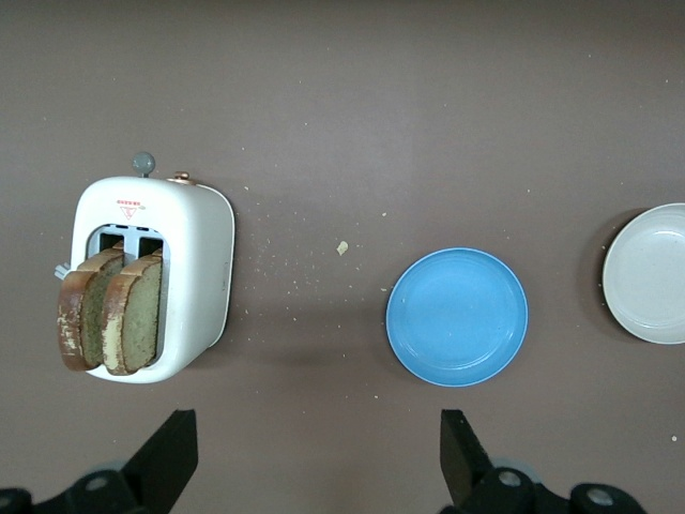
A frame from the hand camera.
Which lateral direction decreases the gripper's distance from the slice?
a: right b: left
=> b
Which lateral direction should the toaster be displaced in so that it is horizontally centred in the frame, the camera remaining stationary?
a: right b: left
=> a
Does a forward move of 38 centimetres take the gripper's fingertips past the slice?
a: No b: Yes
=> b
